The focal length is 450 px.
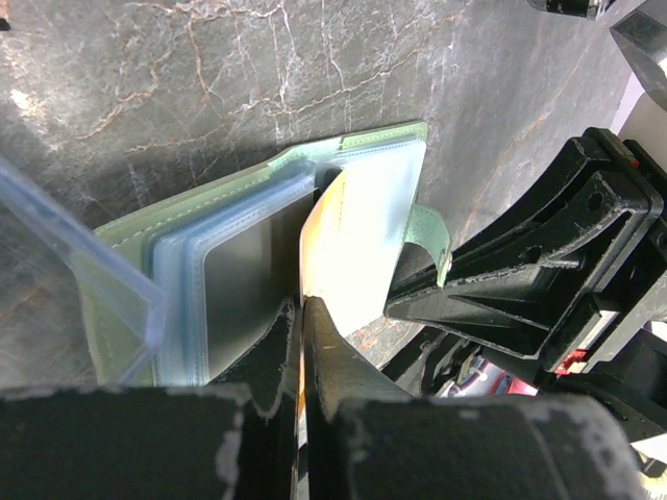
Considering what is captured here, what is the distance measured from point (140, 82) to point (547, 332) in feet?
0.670

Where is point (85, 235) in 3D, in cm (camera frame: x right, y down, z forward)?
(-6.0, -0.3, 10.5)

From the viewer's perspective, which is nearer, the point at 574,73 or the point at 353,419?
the point at 353,419

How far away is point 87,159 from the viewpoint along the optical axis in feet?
0.322

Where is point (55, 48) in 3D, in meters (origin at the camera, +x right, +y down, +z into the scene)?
(-0.054, -0.039, 0.085)

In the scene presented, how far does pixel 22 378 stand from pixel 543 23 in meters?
0.291

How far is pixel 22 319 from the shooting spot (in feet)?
0.333

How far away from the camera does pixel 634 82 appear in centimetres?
49.5

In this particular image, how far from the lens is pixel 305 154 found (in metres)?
0.153

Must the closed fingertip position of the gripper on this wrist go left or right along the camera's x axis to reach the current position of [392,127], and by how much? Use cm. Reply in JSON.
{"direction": "right", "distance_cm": 3.4}

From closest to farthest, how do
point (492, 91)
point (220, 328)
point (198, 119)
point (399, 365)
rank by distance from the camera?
point (198, 119) < point (220, 328) < point (492, 91) < point (399, 365)

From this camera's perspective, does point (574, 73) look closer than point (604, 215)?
No

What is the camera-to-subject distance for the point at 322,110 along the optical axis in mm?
150

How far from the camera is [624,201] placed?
172 mm

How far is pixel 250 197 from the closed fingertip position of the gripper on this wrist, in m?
0.040

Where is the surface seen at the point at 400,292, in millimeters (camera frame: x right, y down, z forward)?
(33, 21, 229)

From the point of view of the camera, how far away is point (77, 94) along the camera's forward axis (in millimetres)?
91

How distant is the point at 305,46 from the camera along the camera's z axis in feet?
0.436

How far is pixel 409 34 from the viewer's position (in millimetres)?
168

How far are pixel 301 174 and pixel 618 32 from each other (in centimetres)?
12.7

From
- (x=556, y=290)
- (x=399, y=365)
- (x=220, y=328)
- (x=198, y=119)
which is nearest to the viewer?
(x=198, y=119)

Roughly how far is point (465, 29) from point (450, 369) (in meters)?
0.275

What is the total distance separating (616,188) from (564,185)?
0.024 meters

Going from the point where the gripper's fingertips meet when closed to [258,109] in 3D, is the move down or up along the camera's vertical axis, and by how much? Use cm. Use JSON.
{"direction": "up", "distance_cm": 5.9}

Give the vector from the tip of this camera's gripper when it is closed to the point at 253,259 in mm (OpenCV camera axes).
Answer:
(-17, -16, 2)

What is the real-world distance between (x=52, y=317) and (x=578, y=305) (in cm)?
20.3

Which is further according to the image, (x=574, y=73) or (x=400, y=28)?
(x=574, y=73)
